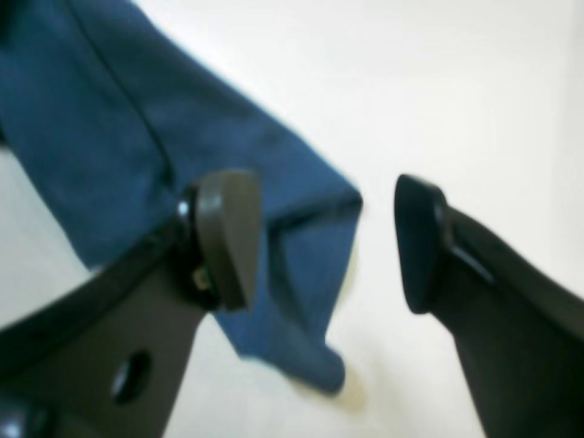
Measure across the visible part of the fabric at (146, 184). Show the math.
Actual size: about 14.8 cm
Endpoints: (84, 262), (227, 85)
Size in the image = sqrt((227 - 84)^2 + (262 - 85)^2) = 228 px
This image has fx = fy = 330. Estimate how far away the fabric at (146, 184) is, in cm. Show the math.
Depth = focal length * actual size / size in the image = 330 * 14.8 / 228 = 21.4 cm
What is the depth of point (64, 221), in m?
0.21
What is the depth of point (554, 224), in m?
0.24
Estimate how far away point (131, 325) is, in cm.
6.5
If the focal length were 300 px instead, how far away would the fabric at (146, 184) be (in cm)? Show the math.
Depth = focal length * actual size / size in the image = 300 * 14.8 / 228 = 19.5 cm
